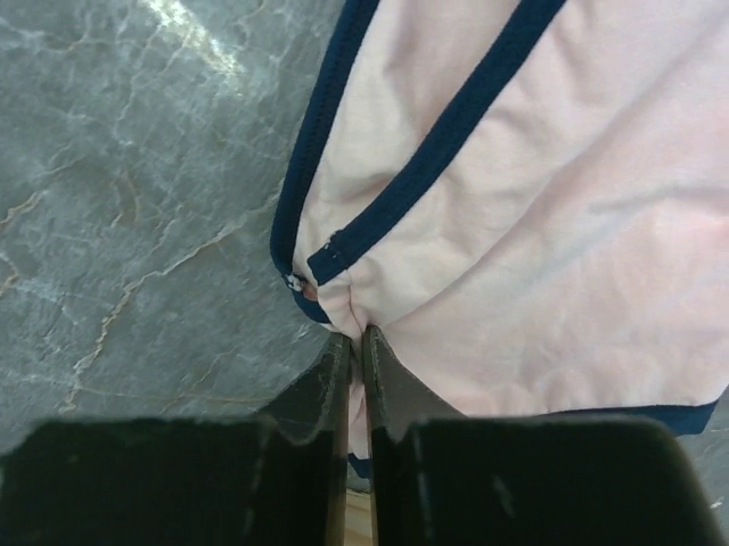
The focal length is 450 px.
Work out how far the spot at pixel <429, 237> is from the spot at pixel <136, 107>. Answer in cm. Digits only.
8.3

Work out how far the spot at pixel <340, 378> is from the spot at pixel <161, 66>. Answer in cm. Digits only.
8.5

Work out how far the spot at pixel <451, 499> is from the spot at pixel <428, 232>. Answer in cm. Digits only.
10.0

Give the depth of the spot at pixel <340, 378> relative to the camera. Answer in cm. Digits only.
9.7

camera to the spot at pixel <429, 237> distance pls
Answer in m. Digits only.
0.127

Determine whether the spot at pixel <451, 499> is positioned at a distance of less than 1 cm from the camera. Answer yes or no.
No

